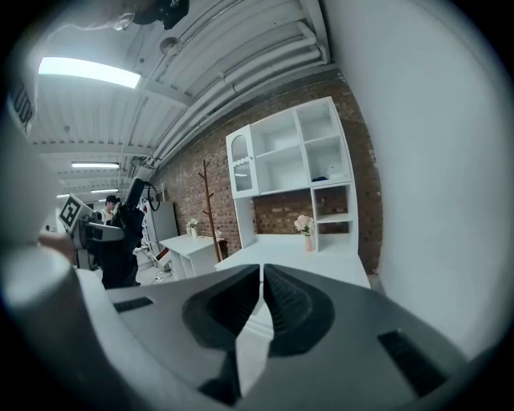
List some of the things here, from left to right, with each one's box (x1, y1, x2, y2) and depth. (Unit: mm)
1. white desk: [160, 234, 217, 280], 1253 mm
2. white desk: [215, 234, 370, 288], 1023 mm
3. white hutch cabinet: [216, 98, 369, 287], 803 mm
4. pink flower vase: [304, 235, 312, 252], 905 mm

